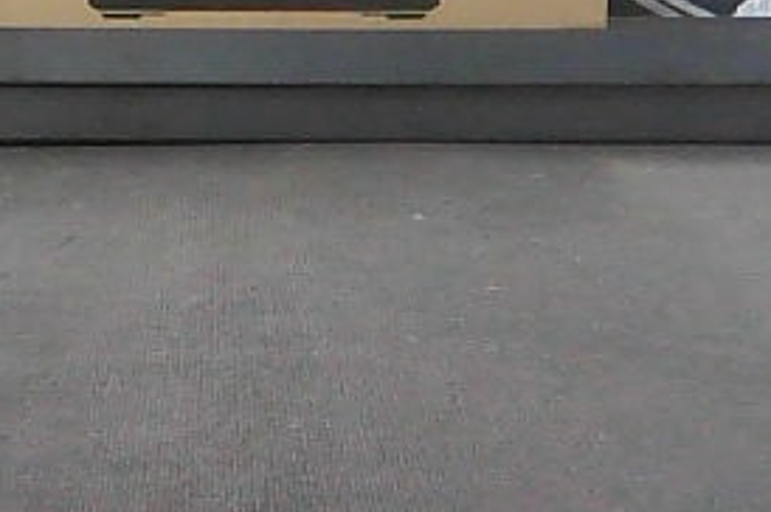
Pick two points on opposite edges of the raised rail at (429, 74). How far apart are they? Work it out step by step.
True size: about 7.3 cm
Opposite edges: (429, 31), (429, 140)
Apparent size = 140 - 31 = 109 px
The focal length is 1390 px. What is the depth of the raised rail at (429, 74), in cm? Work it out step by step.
Distance from the camera = focal length * true size / apparent size = 1390 * 7.3 / 109 = 93.1 cm
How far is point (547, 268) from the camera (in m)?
0.68
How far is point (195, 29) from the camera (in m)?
0.90
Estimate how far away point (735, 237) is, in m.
0.73
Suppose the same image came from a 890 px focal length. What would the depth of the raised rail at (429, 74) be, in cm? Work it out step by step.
Distance from the camera = focal length * true size / apparent size = 890 * 7.3 / 109 = 59.6 cm
